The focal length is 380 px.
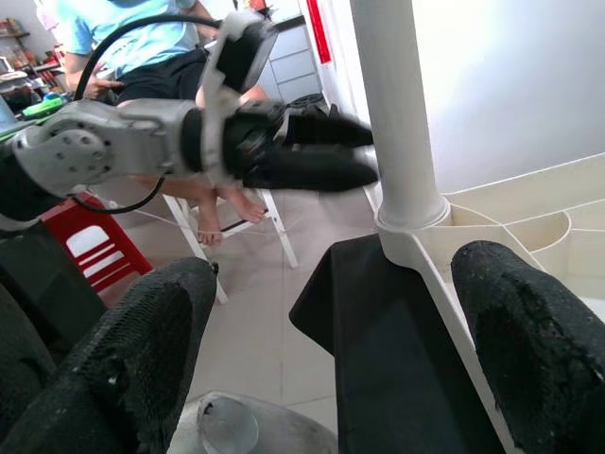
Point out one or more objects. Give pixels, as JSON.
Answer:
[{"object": "seated person", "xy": [142, 47]}, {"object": "red stool", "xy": [85, 246]}]

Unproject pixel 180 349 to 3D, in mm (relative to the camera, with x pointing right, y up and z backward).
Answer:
(-25, -26, -78)

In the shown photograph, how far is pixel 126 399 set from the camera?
64 millimetres

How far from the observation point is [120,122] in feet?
0.90

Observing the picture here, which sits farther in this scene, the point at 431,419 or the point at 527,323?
the point at 431,419

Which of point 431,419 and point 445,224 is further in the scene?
point 445,224

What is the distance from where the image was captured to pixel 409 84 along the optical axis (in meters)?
0.28

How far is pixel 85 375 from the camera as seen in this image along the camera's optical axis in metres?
0.06

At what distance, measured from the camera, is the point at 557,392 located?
0.197 feet

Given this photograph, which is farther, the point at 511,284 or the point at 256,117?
the point at 256,117

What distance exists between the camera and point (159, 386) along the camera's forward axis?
0.07 metres

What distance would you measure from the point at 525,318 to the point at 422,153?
0.25 meters

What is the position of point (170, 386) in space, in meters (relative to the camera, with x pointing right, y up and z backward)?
(-0.026, -0.033, -0.076)

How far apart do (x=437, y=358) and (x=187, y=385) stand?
0.21 m

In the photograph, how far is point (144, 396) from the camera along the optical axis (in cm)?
6.8

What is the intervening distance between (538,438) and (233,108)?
0.24 meters

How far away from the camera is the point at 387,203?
329mm

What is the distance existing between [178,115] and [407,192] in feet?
0.61
